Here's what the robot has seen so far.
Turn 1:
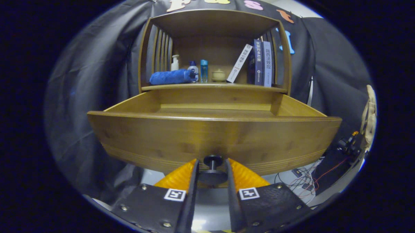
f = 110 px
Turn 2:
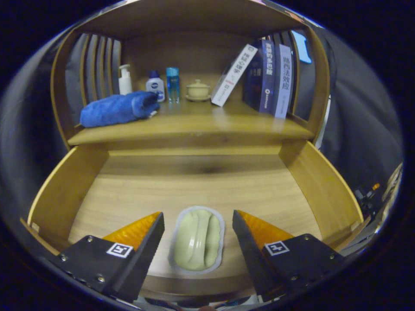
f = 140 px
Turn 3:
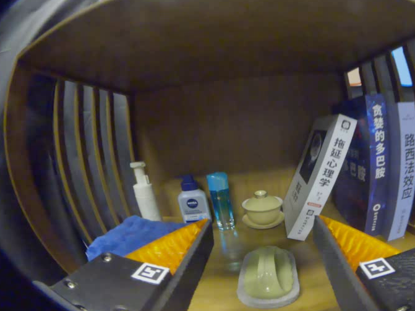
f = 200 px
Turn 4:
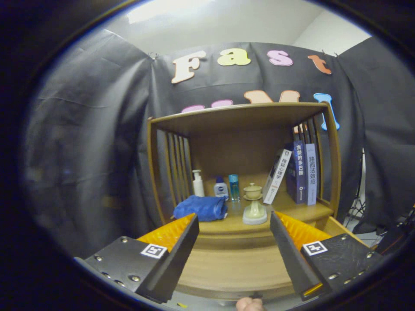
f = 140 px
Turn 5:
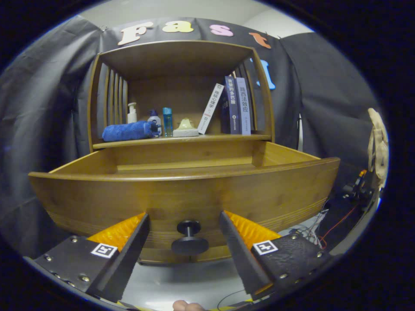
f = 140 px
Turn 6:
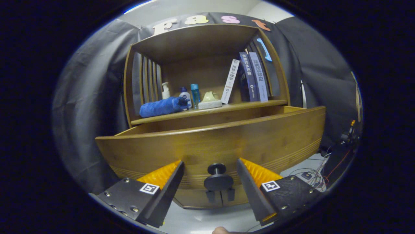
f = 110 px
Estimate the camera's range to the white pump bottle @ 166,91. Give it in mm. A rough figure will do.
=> 510
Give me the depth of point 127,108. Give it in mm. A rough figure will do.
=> 273
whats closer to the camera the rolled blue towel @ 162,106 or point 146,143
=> point 146,143
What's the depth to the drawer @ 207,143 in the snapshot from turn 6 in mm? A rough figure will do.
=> 138
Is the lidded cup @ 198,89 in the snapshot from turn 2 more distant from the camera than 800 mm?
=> no
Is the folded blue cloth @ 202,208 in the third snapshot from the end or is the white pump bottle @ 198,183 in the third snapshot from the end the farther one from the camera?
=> white pump bottle
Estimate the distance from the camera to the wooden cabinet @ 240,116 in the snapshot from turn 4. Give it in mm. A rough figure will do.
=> 425
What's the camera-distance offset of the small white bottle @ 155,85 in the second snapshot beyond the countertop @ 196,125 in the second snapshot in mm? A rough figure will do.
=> 138
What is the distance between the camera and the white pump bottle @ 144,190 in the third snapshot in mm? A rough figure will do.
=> 396
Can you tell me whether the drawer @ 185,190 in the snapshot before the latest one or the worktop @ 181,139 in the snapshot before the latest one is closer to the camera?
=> drawer
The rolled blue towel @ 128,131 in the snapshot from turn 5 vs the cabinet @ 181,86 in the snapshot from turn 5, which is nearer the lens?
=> rolled blue towel
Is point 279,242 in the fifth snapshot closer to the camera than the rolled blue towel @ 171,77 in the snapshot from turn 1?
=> yes
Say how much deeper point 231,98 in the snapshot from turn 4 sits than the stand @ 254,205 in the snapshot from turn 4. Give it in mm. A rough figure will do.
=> 341
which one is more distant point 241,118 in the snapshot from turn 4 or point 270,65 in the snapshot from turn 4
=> point 270,65 in the snapshot from turn 4
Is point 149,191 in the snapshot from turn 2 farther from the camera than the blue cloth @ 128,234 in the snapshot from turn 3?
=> no
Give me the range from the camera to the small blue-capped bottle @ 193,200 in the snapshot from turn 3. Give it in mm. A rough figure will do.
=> 399
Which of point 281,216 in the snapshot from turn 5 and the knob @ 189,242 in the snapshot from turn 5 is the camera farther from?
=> point 281,216 in the snapshot from turn 5
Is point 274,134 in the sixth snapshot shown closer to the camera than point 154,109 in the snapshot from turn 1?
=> yes
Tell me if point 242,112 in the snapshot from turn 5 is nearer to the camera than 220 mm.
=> no
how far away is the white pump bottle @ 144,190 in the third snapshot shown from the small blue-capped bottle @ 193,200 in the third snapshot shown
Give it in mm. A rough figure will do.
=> 103
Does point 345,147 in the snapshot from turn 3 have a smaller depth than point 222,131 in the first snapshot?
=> no
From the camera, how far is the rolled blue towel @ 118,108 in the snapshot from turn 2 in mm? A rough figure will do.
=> 220
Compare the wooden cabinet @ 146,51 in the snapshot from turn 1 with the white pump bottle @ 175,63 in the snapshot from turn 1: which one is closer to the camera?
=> wooden cabinet
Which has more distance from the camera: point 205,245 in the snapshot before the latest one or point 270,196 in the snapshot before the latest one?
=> point 270,196 in the snapshot before the latest one
